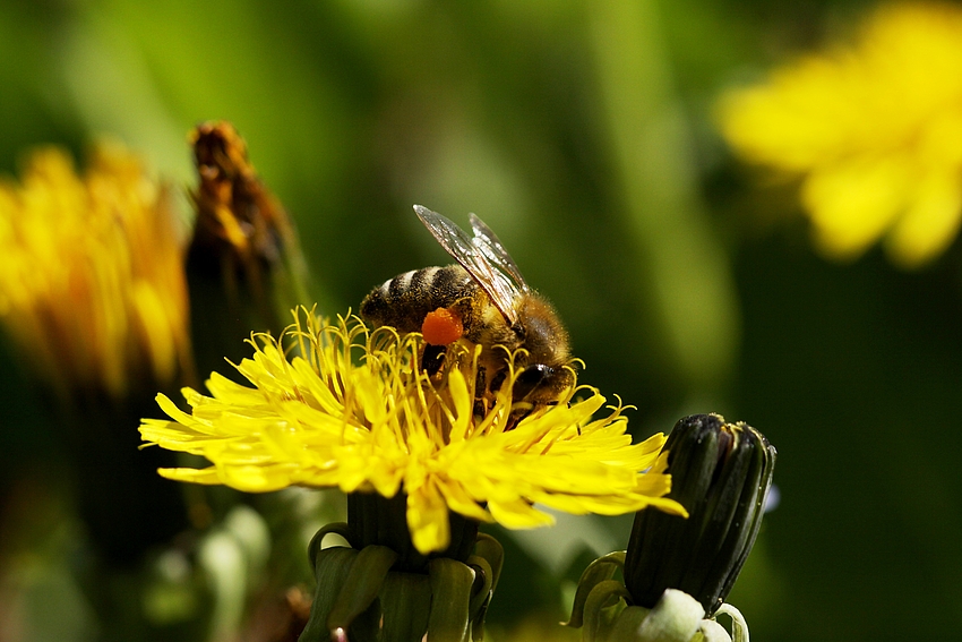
Depth estimate for the green flower bud at (712,507), please. Answer in centimeters. Answer in JSON.
Answer: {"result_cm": 8.9}
the spot at pixel (22,238) further than 7 centimeters from cam
Answer in JSON.
Answer: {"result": true}
I'd like to know the distance between the spot at pixel (452,287) and the spot at pixel (43,170). Answer in centimeters. Answer in JSON.
Answer: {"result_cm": 3.4}
Range to the honey bee in centimeters? Answer in JSON.
Answer: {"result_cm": 10.0}
camera to the spot at pixel (77,453) distance pls
Answer in centimeters. Answer in JSON.
Answer: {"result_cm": 11.5}
The honey bee at (479,314) is how far from the green flower bud at (712,507) in centimeters? Answer in JSON.
Answer: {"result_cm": 1.9}
How far does the spot at pixel (43,170) lie from the point of view of this shot in centimeters? Answer in JSON.
Answer: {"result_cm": 11.9}
Work out how far the spot at pixel (452,287) is from the camera's viewpoint. Answer in centimeters. Answer in JSON.
Answer: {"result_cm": 10.2}
